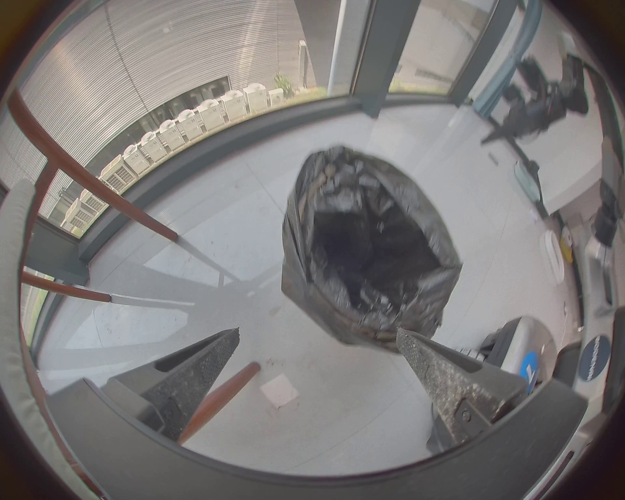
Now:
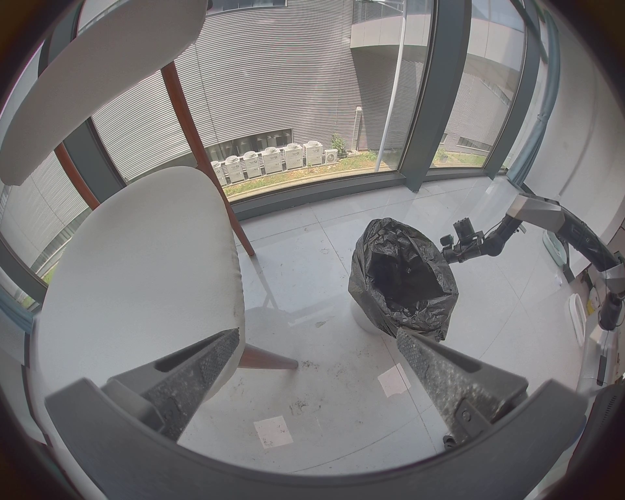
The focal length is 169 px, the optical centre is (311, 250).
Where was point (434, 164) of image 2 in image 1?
[392, 89]
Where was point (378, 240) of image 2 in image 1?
[325, 187]
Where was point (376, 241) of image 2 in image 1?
[322, 188]
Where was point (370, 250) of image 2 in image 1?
[311, 208]
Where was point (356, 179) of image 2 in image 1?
[297, 109]
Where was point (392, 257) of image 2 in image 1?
[352, 214]
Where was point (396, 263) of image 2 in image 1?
[361, 221]
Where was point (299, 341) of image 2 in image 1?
[254, 338]
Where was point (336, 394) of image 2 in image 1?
[314, 387]
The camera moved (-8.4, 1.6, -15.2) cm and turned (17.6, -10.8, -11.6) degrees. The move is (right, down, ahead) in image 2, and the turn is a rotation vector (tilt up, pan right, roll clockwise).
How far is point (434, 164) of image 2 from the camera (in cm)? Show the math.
In image 1: (392, 89)
Lens distortion: too large to triangulate
Depth by eye: about 101.0 cm
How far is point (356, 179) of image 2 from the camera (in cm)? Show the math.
In image 1: (297, 109)
Lens distortion: too large to triangulate
Depth by eye: about 84.9 cm
